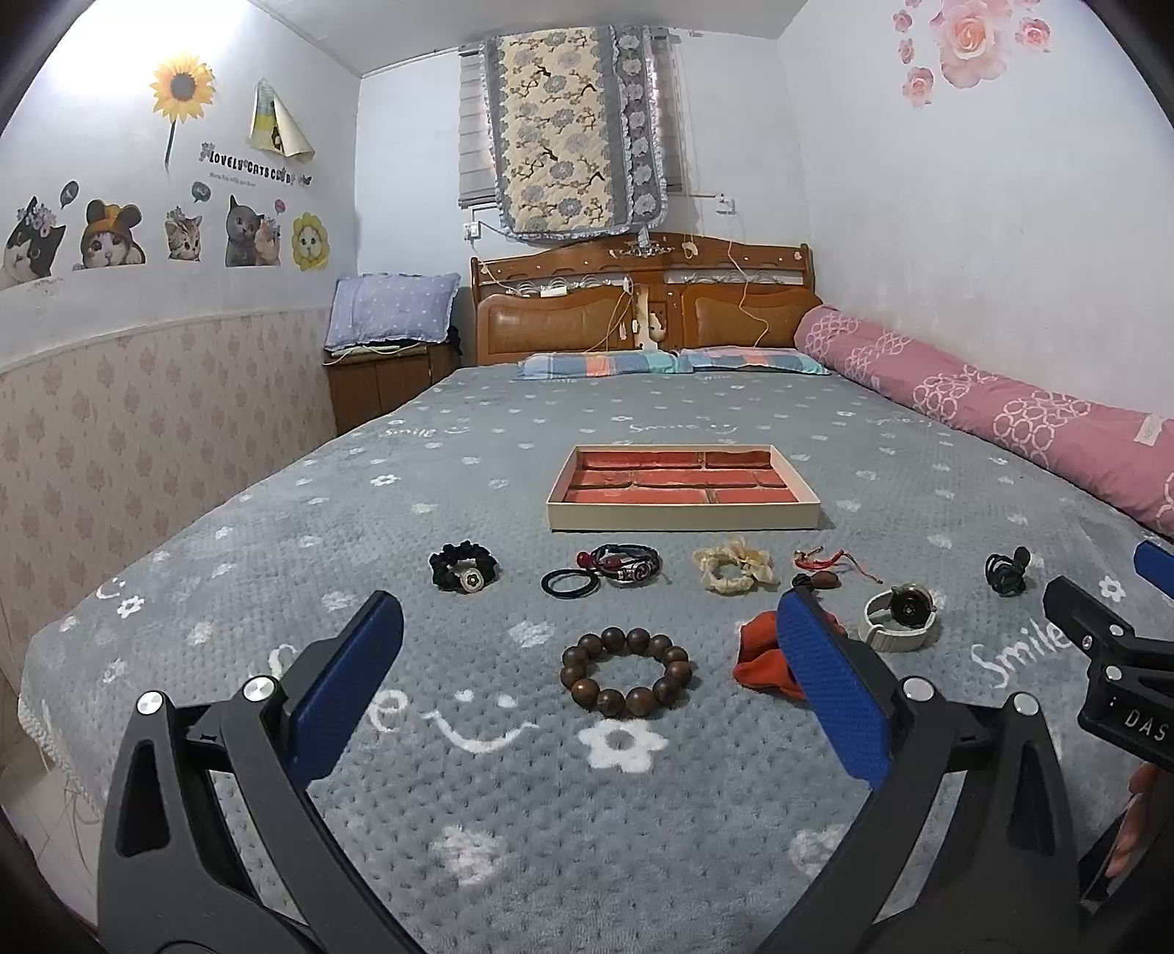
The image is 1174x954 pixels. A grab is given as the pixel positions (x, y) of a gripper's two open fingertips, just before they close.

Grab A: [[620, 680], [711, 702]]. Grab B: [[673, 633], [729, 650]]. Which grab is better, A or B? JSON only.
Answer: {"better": "A", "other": "misses"}

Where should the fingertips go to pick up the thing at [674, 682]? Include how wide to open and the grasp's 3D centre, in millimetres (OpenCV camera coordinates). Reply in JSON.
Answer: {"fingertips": [[646, 677], [697, 696]], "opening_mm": 40, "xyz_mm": [58, 151, 283]}

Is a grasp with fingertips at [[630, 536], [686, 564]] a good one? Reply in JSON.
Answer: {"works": false, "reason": "misses"}

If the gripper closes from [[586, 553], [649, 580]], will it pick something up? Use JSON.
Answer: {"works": true}

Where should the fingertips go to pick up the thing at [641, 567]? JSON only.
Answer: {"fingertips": [[607, 584], [662, 553]]}

